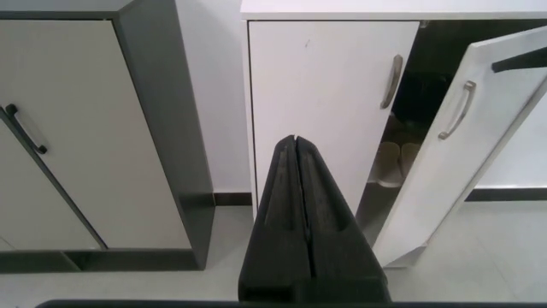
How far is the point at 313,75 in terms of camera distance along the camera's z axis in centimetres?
45.2

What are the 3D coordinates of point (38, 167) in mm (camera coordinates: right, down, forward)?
(-508, 19, 594)

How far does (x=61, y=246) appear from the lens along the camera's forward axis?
2.627 ft

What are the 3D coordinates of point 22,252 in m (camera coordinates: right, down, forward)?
(-0.749, 0.282, 0.822)

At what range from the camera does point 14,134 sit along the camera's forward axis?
1.756 feet

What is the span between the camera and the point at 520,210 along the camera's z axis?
1.073 metres

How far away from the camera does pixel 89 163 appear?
58.8 centimetres

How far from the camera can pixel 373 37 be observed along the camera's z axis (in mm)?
414

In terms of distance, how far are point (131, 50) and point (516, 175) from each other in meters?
1.328

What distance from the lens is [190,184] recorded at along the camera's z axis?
766 mm

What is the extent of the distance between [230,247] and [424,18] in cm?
85.7

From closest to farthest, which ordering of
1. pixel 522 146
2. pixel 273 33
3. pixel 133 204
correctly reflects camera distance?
pixel 273 33 → pixel 133 204 → pixel 522 146

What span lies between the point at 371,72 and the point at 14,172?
2.503 ft

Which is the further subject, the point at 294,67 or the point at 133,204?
the point at 133,204

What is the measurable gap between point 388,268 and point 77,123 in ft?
3.117

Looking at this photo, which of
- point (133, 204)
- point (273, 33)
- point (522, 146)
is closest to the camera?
point (273, 33)

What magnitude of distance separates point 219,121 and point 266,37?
46.2 cm

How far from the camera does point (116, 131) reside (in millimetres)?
533

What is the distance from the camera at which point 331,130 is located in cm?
52.5

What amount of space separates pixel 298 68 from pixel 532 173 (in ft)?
3.711

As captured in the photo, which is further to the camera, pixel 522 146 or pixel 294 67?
pixel 522 146

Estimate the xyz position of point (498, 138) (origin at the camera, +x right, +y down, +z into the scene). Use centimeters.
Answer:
(46.5, -4.2, 56.6)

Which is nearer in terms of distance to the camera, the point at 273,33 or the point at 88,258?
the point at 273,33
